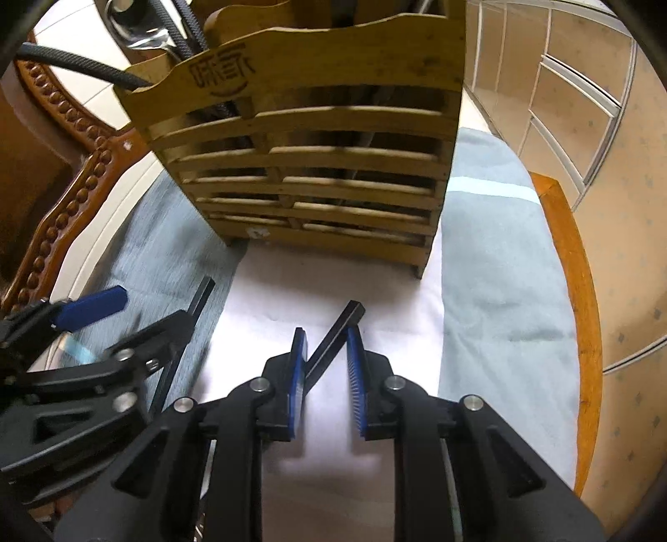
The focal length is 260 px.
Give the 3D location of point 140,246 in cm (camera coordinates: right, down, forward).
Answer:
(-17.3, -2.3, 18.6)

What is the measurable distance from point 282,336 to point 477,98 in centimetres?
161.6

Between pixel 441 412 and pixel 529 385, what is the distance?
0.214 feet

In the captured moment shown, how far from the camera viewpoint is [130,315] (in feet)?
0.49

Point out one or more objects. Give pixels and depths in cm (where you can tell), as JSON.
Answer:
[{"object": "spoon", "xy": [141, 25]}, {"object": "slatted wooden utensil holder", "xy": [316, 166]}, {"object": "white cloth", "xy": [333, 284], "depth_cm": 13.7}]

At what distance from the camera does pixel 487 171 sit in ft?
0.51

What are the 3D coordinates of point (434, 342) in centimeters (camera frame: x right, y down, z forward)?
(4.9, 3.4, 11.0)

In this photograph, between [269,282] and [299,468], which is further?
[269,282]

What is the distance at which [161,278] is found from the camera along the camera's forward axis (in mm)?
164

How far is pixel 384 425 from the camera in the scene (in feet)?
0.20

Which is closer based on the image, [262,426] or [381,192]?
[262,426]

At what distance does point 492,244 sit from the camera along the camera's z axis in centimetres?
12.8

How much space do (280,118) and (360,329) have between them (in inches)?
3.81

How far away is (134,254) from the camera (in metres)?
0.18

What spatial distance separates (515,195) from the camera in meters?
0.14

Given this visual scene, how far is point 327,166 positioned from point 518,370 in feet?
0.40

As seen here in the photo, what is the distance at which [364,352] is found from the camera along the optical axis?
0.317 ft

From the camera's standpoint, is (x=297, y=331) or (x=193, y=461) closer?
(x=193, y=461)
